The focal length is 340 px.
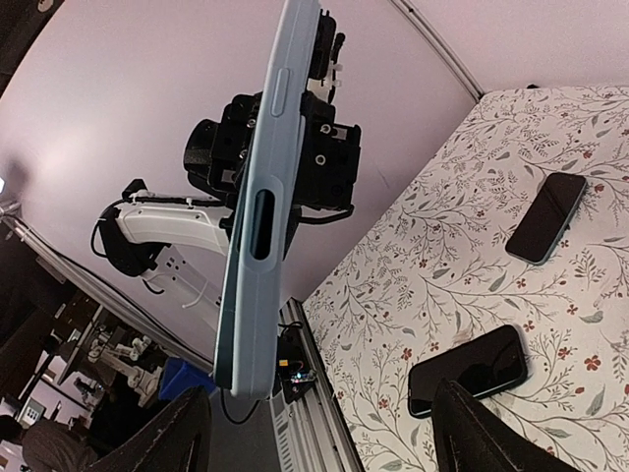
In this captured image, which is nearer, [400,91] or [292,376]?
[292,376]

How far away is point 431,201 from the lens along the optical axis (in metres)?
0.63

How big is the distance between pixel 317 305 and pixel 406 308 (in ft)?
0.83

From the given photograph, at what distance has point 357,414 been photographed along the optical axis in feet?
1.40

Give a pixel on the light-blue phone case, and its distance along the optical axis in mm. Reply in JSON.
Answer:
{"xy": [260, 197], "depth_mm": 98}

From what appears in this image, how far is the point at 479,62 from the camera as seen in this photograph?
66.9cm

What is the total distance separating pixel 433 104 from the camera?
76.9 centimetres

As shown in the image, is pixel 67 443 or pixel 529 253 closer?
pixel 529 253

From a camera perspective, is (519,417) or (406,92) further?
(406,92)

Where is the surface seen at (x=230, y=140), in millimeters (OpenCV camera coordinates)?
(-60, -67, 225)

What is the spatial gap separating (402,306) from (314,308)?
9.82 inches

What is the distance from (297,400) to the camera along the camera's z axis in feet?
1.79

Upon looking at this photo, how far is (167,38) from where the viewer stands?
59.5 centimetres

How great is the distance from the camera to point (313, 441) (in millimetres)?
449

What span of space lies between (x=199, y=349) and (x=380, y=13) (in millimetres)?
967

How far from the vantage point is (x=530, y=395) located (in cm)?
26.3

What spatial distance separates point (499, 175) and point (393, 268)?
0.25m

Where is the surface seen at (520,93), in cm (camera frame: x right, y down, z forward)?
(44.4, -30.6, 59.1)
